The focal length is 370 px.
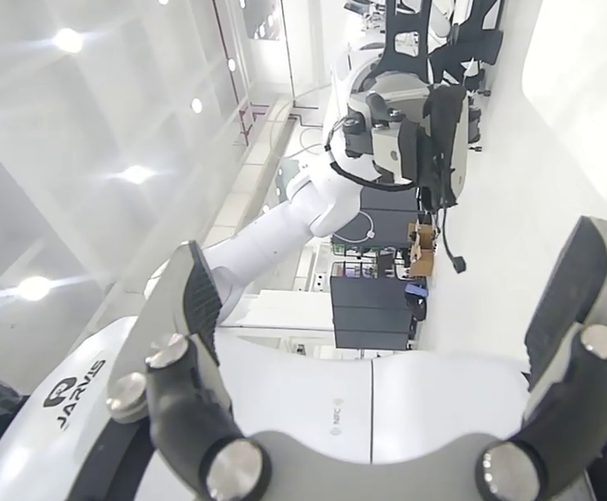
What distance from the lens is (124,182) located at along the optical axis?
5.630m

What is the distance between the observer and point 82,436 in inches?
17.03

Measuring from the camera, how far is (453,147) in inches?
6.48

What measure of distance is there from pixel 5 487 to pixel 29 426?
0.171 ft

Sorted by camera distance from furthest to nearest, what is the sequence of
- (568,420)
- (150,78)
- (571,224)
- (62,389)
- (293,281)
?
(293,281) → (150,78) → (571,224) → (62,389) → (568,420)

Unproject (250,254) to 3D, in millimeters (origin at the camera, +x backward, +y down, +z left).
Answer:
(-639, 2, 78)

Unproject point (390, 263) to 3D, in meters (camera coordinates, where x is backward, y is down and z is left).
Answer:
(-4.872, 0.154, -1.222)

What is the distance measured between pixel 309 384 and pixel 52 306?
5572 millimetres

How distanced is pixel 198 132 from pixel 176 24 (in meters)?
1.681

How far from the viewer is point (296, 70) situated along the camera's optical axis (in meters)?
6.938

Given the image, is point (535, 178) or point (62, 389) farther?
point (535, 178)

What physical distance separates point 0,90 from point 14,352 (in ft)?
9.336

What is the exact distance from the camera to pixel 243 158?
23.980 feet

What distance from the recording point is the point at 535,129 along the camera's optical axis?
1820mm

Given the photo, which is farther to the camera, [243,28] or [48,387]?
[243,28]

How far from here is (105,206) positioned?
5464mm

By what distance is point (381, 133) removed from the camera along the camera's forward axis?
0.618 feet

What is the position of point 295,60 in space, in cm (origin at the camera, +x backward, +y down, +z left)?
(-680.9, -367.9, 10.7)

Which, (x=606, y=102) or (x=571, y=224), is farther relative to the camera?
(x=571, y=224)

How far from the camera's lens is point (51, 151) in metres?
4.875

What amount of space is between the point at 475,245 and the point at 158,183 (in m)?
4.899

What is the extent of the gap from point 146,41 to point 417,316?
18.180 feet

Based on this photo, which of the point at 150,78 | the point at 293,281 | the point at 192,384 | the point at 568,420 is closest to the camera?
the point at 568,420
